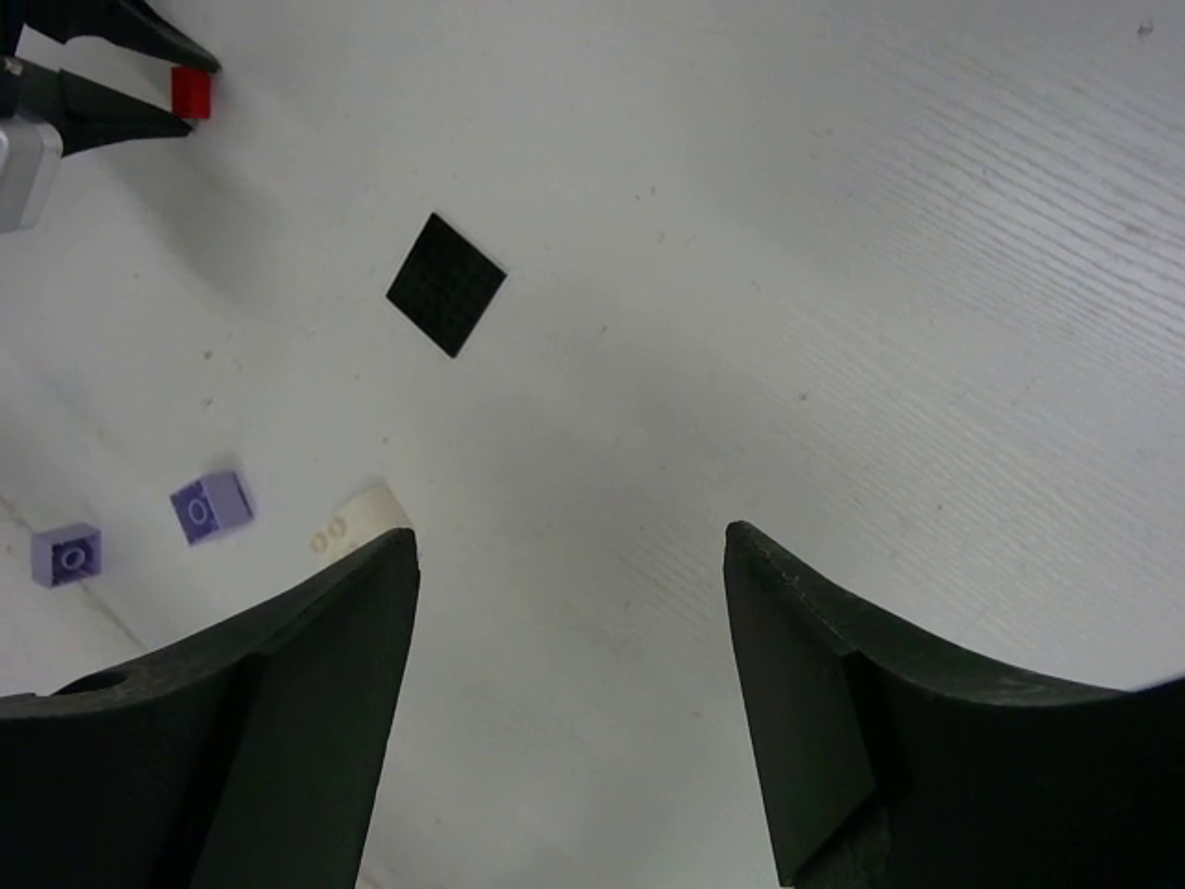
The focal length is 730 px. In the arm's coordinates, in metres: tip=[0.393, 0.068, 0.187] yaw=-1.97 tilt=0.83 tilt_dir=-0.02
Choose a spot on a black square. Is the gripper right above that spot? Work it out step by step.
Black square: pixel (447, 286)
Where the gripper would land: (735, 453)
Gap right in the picture ~ -0.134 m
Gap up in the picture ~ 0.073 m
Picture right, in the arm's axes = (cos(yaw), sin(yaw)) = (cos(-1.97), sin(-1.97)) = (-0.389, -0.921)
Picture up, in the arm's axes = (-sin(yaw), cos(yaw)) = (0.921, -0.389)
Move = gap right * picture right + gap up * picture up = -0.134 * (-0.389, -0.921) + 0.073 * (0.921, -0.389) = (0.119, 0.095) m
New position = tip + move = (0.393, 0.068) + (0.119, 0.095) = (0.512, 0.163) m
Distance to move = sqrt(0.119**2 + 0.095**2) = 0.152 m
Lined up (within 0.02 m)? 0.152 >= 0.02, so no
